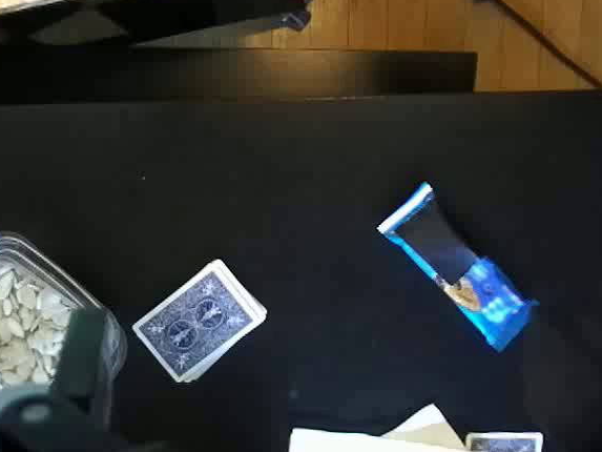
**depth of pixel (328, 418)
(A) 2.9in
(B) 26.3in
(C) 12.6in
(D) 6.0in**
B

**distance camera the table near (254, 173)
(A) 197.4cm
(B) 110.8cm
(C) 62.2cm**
C

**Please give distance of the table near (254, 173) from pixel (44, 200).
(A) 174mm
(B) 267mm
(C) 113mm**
A

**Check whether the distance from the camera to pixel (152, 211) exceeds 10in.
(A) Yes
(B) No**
A

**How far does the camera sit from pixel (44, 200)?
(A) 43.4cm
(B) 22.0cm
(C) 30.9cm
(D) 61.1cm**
D

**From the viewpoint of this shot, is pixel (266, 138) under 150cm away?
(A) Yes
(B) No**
A

